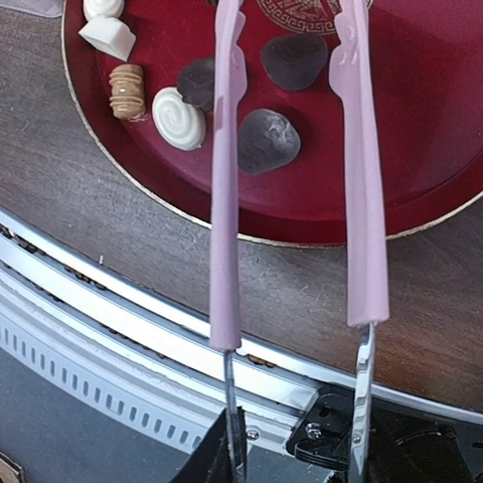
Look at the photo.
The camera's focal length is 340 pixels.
Compared with the jaws, is the white spiral round seen at x=180, y=123 on the left or the right?
Answer: Pretty sure it's left.
How far in front of the tool tip does the red plate seen at x=464, y=67 sit along the approach axis, ignoring sideways offset (meters)?
Answer: I'd say 0.134 metres.
What would it take, sideways and vertically, for the arm to point at the red plate seen at x=464, y=67 (meters)?
Answer: Move 0.101 metres to the right and 0.113 metres up to align with the red plate seen at x=464, y=67.
How far does the hand need to go straight ahead to be even with the white spiral round seen at x=180, y=123 (meters)?
Answer: Estimated 0.115 metres.
In the gripper frame, how far must I translate up or down so I'm aligned with the white spiral round seen at x=180, y=123 (meters)?
Answer: Roughly 0.076 metres up.
